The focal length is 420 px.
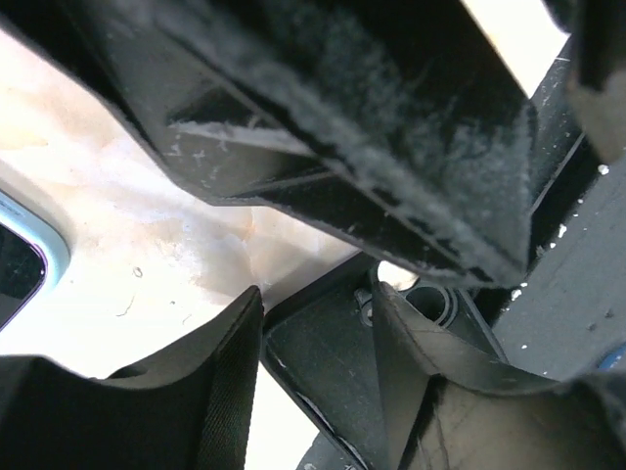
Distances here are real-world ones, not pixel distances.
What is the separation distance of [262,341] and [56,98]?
100 mm

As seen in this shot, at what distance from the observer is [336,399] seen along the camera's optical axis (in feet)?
0.551

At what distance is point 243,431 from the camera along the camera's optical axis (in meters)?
0.113

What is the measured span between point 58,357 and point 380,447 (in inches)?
5.27

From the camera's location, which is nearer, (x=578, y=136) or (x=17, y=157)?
(x=17, y=157)

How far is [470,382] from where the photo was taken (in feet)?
0.217

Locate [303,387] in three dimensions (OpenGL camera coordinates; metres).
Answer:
(-0.004, -0.059, -0.163)

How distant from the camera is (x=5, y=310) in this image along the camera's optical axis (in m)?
0.131

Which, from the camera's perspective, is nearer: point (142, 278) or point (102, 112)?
point (102, 112)

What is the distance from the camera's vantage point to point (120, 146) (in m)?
0.128

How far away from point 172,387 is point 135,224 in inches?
3.50

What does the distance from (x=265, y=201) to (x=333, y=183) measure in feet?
0.064

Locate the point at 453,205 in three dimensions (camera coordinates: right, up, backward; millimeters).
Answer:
(12, 3, -37)

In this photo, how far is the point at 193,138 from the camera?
71mm

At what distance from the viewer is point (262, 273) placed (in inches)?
5.93

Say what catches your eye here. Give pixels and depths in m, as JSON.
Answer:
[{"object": "black phone case", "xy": [318, 372], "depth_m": 0.162}]

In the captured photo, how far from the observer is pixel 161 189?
0.442 feet

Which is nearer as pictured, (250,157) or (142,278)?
(250,157)
